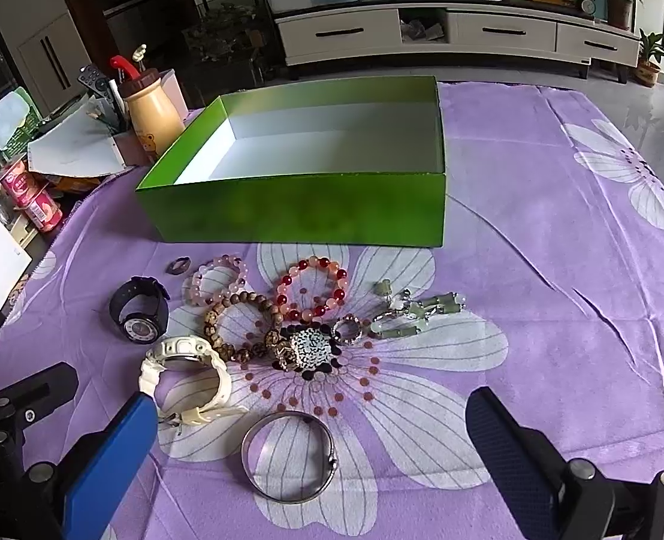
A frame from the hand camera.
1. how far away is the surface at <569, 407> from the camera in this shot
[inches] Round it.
8 inches.
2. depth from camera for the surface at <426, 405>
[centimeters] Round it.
22 centimeters.
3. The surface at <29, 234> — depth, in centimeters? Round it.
46 centimeters.
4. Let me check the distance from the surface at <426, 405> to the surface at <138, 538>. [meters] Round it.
0.22 meters.
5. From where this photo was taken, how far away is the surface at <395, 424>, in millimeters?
212 millimeters.
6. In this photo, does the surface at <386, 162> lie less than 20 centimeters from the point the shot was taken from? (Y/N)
N.
